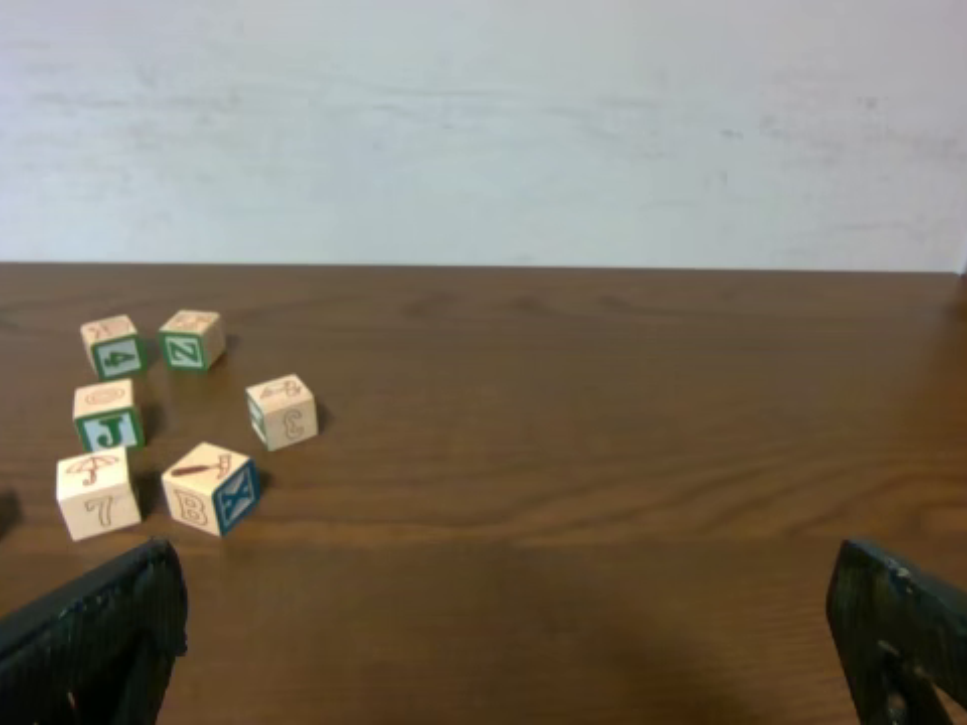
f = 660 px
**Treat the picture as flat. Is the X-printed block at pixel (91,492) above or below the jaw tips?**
above

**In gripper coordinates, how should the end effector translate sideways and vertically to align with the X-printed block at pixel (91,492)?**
left 18.9 cm, then down 11.0 cm

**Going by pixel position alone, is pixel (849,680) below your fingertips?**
yes

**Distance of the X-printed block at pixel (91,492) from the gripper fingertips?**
28.0 cm

